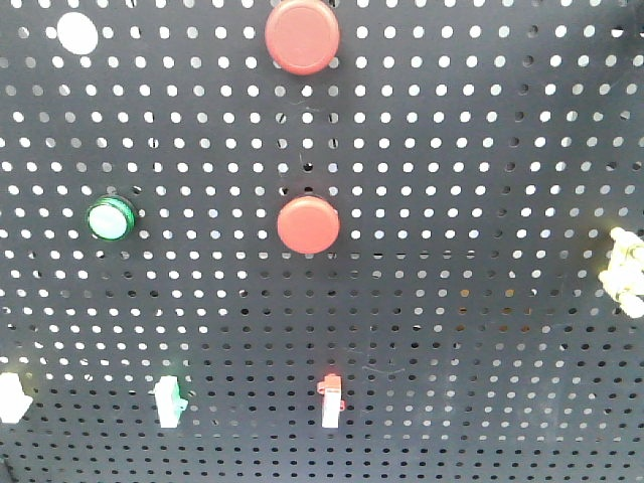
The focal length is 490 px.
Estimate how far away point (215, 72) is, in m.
0.29
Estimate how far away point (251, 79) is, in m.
0.29
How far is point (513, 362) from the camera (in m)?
0.38
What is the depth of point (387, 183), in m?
0.32
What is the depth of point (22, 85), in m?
0.29
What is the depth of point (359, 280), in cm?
34.9
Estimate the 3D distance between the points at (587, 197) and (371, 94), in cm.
15.7
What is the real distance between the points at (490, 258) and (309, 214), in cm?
13.4
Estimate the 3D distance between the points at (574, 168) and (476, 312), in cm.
11.9
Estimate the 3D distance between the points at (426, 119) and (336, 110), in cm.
5.4
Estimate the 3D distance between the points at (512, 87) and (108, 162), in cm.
25.2
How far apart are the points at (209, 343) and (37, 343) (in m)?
0.13
